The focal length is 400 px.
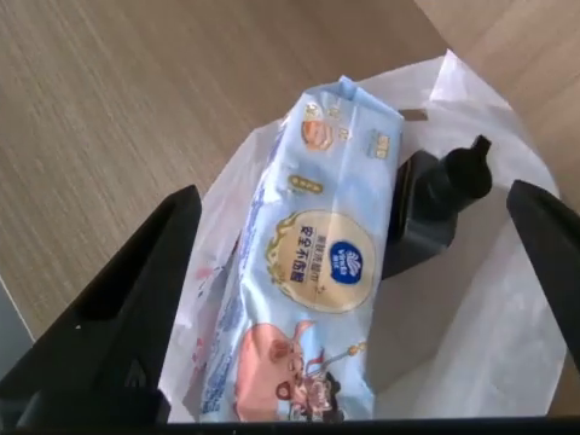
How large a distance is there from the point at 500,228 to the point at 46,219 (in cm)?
36.9

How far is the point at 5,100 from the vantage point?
11.50 inches

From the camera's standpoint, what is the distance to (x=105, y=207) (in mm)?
285

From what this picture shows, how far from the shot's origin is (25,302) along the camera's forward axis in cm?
25.4

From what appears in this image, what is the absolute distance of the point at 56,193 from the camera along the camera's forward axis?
28.0 centimetres

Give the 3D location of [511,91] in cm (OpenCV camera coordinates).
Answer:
(19.9, -11.4, 33.7)

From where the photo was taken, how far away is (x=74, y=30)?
0.325 meters

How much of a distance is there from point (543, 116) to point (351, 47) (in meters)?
0.199

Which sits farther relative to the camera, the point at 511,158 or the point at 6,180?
the point at 511,158

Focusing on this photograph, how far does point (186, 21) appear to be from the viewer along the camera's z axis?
0.359m

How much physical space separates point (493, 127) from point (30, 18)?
40.0 cm

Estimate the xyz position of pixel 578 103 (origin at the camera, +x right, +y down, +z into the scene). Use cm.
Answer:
(23.1, -9.2, 29.7)

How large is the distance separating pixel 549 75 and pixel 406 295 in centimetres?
21.6

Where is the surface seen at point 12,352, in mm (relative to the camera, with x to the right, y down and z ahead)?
(-162, 79, 244)

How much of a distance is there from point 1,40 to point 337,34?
0.950 feet

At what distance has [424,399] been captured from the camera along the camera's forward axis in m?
0.295

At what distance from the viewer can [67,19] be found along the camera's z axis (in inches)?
12.84

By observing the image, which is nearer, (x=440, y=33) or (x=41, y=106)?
(x=41, y=106)

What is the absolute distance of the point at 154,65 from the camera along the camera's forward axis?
1.096 feet

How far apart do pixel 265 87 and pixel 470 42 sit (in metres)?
0.193
